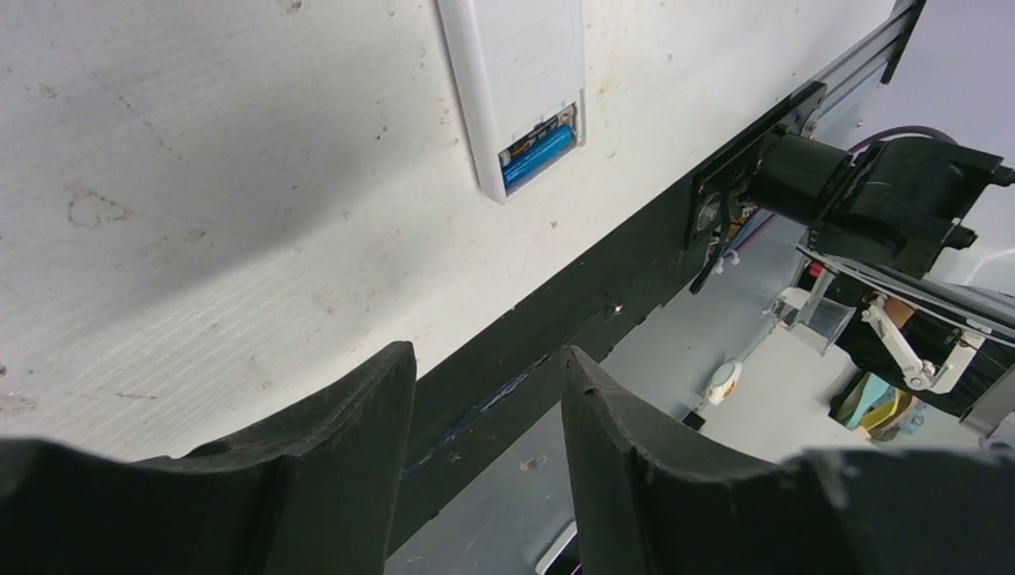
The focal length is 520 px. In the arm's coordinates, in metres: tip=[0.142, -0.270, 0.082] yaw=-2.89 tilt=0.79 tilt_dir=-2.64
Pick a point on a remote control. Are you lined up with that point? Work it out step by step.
Remote control: at (515, 72)
Going straight down, the gripper lands at: (351, 245)
Error right in the picture ≈ 0.064 m
Error up in the picture ≈ 0.052 m
Picture right, in the arm's axes = (cos(yaw), sin(yaw)) = (cos(-2.89), sin(-2.89)) = (-0.969, -0.249)
Picture up, in the arm's axes = (-sin(yaw), cos(yaw)) = (0.249, -0.969)
Move = error right · picture right + error up · picture up = 0.064 · (-0.969, -0.249) + 0.052 · (0.249, -0.969) = (-0.049, -0.066) m
Target = tip + move = (0.142, -0.270) + (-0.049, -0.066) = (0.093, -0.336) m
Distance to move = √((-0.049)² + (-0.066)²) = 0.082 m
Lined up (within 0.02 m)? 0.082 ≥ 0.02, so no
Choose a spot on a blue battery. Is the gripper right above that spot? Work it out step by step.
Blue battery: at (538, 153)
Going straight down, the gripper lands at: (351, 245)
Error right in the picture ≈ 0.082 m
Error up in the picture ≈ 0.014 m
Picture right, in the arm's axes = (cos(yaw), sin(yaw)) = (cos(-2.89), sin(-2.89)) = (-0.969, -0.249)
Picture up, in the arm's axes = (-sin(yaw), cos(yaw)) = (0.249, -0.969)
Move = error right · picture right + error up · picture up = 0.082 · (-0.969, -0.249) + 0.014 · (0.249, -0.969) = (-0.076, -0.034) m
Target = tip + move = (0.142, -0.270) + (-0.076, -0.034) = (0.066, -0.304) m
Distance to move = √((-0.076)² + (-0.034)²) = 0.083 m
Lined up (within 0.02 m)? 0.083 ≥ 0.02, so no
